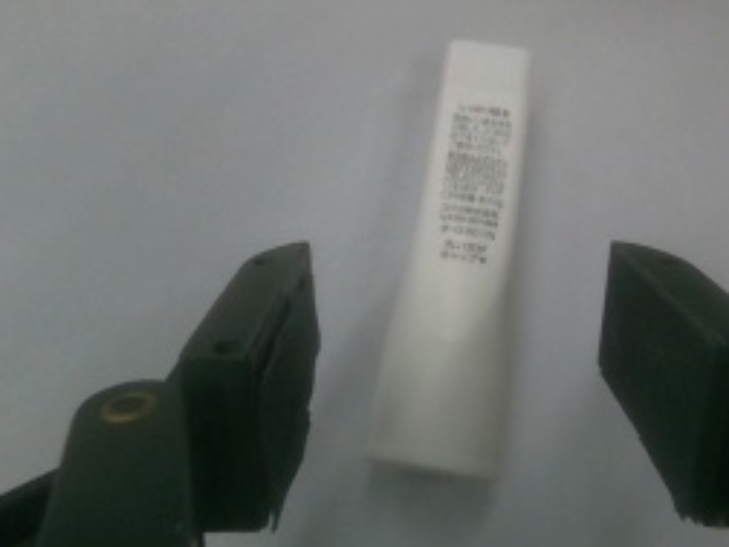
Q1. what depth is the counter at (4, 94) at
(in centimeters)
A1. 16.2 cm

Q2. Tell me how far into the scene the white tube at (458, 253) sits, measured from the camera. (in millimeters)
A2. 132 mm

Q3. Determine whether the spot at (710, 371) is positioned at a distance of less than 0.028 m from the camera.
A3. No

